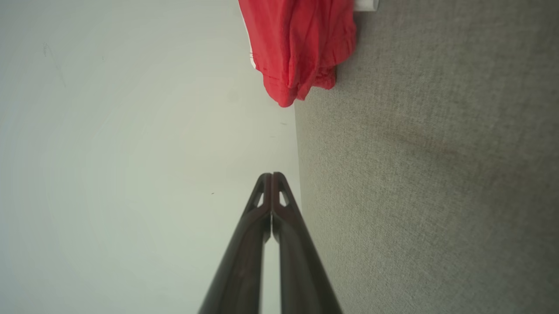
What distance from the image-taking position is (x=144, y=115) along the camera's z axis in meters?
0.416

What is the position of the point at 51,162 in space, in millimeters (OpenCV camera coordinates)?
(-456, -23, 409)

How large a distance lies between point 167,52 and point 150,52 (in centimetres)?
3.0

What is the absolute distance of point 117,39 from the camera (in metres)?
0.367

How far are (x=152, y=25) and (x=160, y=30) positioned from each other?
14 mm

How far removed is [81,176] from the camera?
429mm

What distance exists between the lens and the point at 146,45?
378mm

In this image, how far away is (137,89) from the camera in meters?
0.399

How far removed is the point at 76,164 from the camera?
419 millimetres

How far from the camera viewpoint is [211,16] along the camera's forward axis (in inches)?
14.82

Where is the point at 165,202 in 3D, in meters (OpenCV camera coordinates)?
(-0.258, 0.065, 0.482)

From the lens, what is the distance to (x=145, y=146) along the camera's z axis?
0.437m

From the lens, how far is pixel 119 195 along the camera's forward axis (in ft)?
1.505

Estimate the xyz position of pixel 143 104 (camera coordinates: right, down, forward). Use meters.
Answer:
(-0.262, -0.134, 0.409)

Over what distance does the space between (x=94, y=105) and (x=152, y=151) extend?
128 millimetres

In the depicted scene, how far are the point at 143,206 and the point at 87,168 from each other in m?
0.132

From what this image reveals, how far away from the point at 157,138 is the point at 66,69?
19.1cm

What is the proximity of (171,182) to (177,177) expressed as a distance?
0.057 feet
